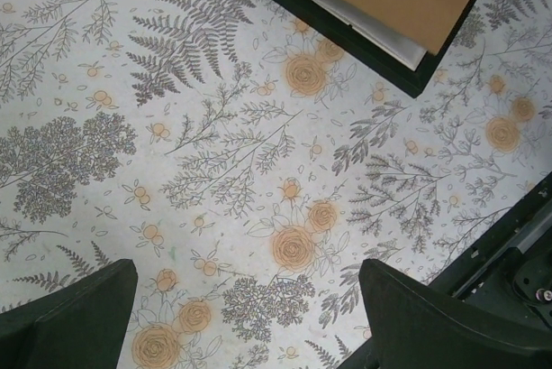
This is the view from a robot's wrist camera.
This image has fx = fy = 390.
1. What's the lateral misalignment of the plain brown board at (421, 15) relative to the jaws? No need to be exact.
17 cm to the right, approximately.
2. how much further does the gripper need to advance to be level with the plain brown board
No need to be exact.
32 cm in the pointing direction.
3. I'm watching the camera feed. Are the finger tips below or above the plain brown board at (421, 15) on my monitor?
In the camera image, the finger tips are below the plain brown board at (421, 15).
